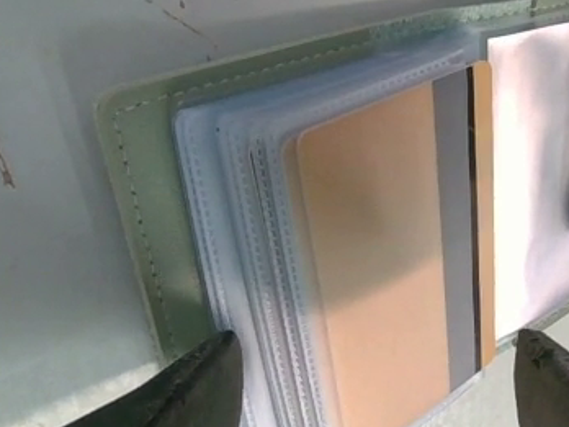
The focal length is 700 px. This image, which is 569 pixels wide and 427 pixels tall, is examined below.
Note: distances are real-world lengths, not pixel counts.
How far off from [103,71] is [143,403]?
59 mm

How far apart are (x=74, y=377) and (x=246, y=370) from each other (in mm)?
35

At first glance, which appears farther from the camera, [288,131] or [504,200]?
[504,200]

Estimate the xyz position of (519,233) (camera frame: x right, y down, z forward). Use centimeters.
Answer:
(6.4, 0.5, 18.3)

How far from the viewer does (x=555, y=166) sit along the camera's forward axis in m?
0.19

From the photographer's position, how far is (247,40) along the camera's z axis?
0.14 meters

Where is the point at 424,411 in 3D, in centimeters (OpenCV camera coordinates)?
(3.6, 5.1, 17.5)

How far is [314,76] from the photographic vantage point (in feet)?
0.48

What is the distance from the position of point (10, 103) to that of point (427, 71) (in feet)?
0.25

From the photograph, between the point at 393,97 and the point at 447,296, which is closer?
the point at 393,97

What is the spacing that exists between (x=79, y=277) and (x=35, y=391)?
0.03m

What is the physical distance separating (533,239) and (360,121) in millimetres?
81

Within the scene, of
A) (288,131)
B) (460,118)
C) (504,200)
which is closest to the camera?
(288,131)

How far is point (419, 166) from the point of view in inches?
5.85

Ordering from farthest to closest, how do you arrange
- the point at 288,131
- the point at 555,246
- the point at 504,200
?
the point at 555,246 > the point at 504,200 > the point at 288,131

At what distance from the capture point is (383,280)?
0.508ft

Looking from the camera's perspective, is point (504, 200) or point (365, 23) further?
point (504, 200)

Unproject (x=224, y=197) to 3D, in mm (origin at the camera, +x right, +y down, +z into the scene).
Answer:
(-11, -3, 138)

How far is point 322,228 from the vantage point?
140 mm

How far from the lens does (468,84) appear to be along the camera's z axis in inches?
5.88

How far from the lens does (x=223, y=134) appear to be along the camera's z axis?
13.2 centimetres

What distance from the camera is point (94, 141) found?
0.437 feet

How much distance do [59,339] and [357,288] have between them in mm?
60
